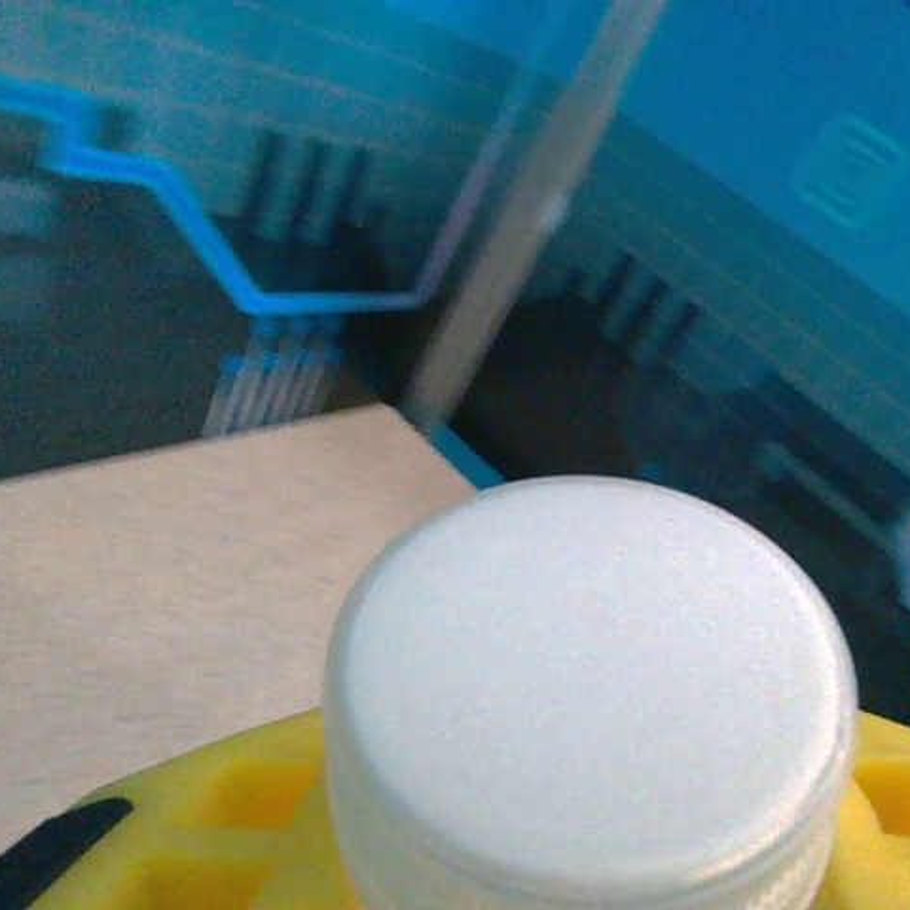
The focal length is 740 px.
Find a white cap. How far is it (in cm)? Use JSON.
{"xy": [590, 683], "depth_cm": 5.5}
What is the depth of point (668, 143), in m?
0.708
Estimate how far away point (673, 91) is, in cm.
69.4
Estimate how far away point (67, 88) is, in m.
0.406
